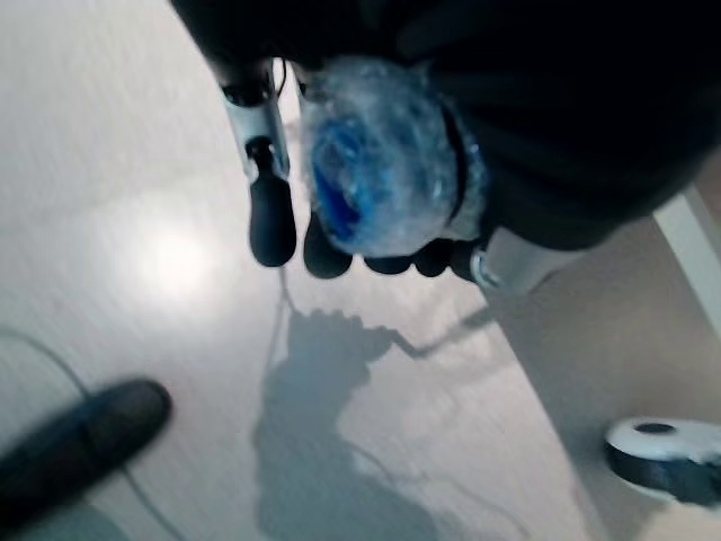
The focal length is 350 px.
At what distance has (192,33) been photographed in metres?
0.079

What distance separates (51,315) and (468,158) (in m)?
0.405

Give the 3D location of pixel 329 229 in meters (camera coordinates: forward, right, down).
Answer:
(0.094, -0.010, -0.017)

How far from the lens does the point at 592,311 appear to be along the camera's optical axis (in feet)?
1.671

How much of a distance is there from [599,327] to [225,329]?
19.78 inches

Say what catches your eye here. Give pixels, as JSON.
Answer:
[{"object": "caster wheel", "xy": [665, 457]}]

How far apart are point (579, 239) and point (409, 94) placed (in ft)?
0.159

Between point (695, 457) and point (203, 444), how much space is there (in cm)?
47.4

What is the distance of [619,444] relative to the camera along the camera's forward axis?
0.401 meters

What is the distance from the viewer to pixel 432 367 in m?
0.425

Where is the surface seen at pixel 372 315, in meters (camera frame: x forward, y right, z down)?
(0.415, 0.006, 0.028)

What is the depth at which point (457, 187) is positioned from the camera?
0.079 meters

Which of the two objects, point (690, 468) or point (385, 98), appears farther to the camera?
point (690, 468)

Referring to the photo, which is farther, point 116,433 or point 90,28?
point 90,28

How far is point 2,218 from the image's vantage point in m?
0.329

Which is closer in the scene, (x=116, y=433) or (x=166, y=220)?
(x=116, y=433)

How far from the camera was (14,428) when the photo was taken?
0.300m

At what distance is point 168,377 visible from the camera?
1.126ft
